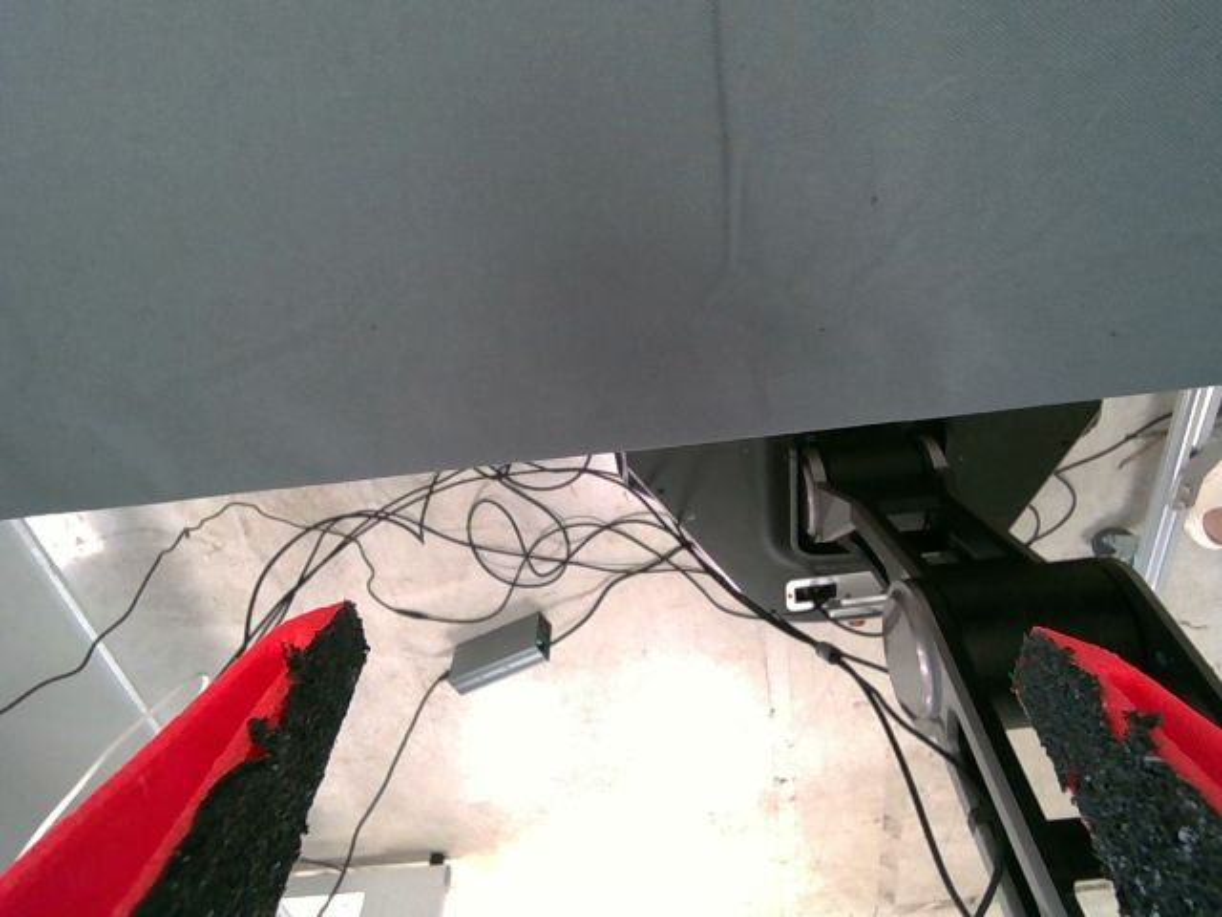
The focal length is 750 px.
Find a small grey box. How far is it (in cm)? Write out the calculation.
Location: (520, 644)
Opposite edges: (452, 672), (551, 632)
Size in the image = sqrt((551 - 452)^2 + (672 - 632)^2) = 107 px
Real size ≈ 21.5 cm
Distance = focal length * real size / size in the image = 750 * 21.5 / 107 = 150.7 cm
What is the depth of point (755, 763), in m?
1.761
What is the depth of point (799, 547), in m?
1.004
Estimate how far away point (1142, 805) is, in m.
0.075
